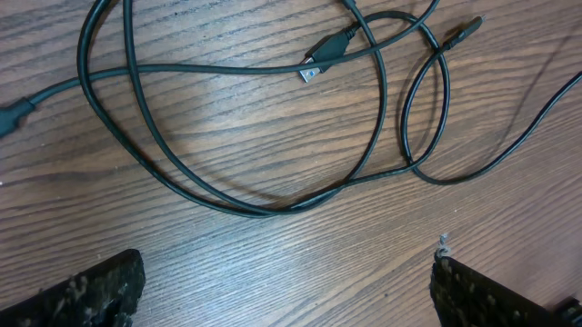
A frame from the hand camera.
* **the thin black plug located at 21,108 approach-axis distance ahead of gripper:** 8 centimeters.
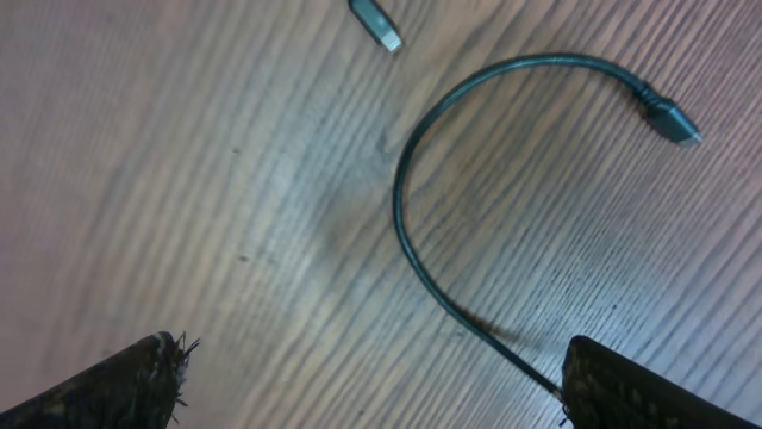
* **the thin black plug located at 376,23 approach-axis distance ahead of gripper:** 12 centimeters.
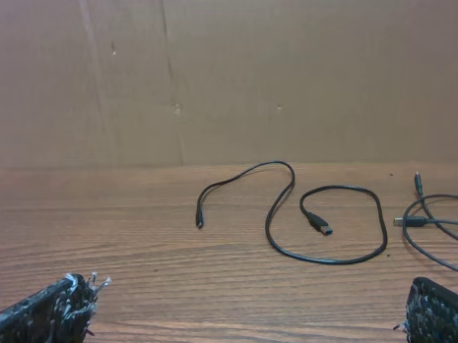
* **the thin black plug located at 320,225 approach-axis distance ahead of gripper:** 28 centimeters.
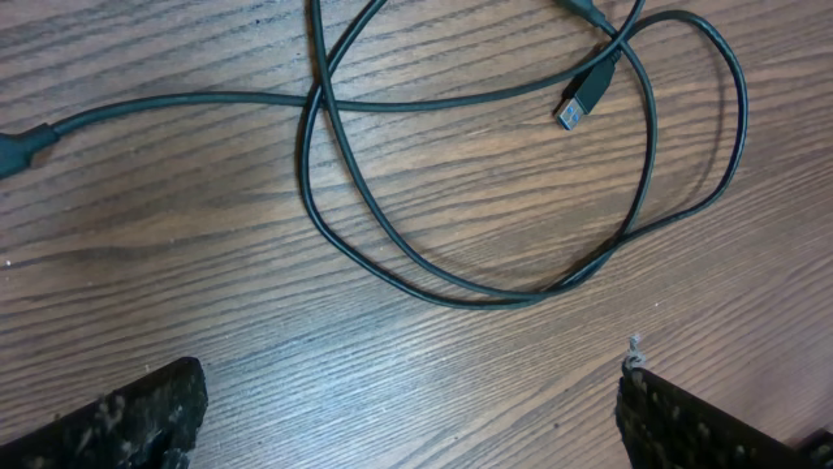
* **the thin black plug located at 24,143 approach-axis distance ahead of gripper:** 8 centimeters.
